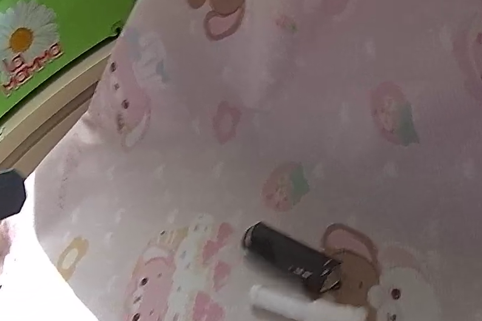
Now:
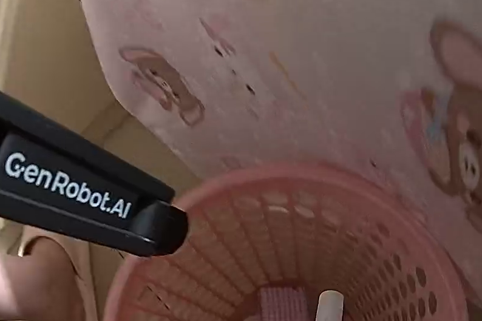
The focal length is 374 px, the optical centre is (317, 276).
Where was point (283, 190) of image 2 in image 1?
out of view
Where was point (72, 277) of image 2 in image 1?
out of view
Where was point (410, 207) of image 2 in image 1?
out of view
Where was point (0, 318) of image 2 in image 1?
out of view
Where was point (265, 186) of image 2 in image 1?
out of view
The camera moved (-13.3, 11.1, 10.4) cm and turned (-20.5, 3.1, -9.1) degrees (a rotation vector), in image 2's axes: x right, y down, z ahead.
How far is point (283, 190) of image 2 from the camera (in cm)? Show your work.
In image 1: out of view, so can't triangulate
Estimated depth ~ 26.6 cm
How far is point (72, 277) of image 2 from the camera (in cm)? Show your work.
In image 1: out of view, so can't triangulate
Estimated depth ~ 41.4 cm
